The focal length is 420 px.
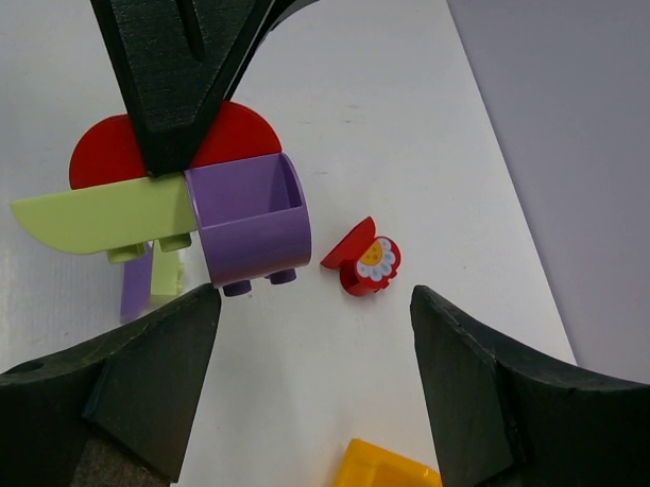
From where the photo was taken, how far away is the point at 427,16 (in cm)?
66.0

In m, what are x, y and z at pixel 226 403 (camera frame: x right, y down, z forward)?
(-0.079, 0.128, 0.333)

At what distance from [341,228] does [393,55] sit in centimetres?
30.0

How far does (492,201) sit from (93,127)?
538 mm

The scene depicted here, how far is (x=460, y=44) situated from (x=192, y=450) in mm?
684

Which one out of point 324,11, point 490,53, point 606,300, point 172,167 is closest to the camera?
point 172,167

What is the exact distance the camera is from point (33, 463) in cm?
6.1

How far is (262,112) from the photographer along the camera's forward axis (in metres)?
0.45

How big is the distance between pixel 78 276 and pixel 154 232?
0.24m

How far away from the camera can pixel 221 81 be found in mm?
122

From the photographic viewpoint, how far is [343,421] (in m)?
0.37

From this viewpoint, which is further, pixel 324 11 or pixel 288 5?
pixel 324 11

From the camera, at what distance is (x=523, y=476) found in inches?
2.63

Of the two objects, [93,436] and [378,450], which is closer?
[93,436]

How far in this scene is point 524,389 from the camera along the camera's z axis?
0.204ft

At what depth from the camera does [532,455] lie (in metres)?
0.06

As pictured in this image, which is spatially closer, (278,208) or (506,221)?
(278,208)

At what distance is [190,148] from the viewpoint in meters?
0.12

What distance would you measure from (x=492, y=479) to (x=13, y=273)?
0.34 metres

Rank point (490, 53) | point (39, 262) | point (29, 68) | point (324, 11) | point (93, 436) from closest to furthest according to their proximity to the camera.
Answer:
point (93, 436) < point (39, 262) < point (29, 68) < point (324, 11) < point (490, 53)

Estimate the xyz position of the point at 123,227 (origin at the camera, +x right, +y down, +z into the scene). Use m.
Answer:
(-0.060, -0.005, 0.123)

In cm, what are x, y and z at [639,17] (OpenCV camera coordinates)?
(35.5, -25.5, 46.2)

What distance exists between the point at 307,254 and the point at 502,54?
0.63m
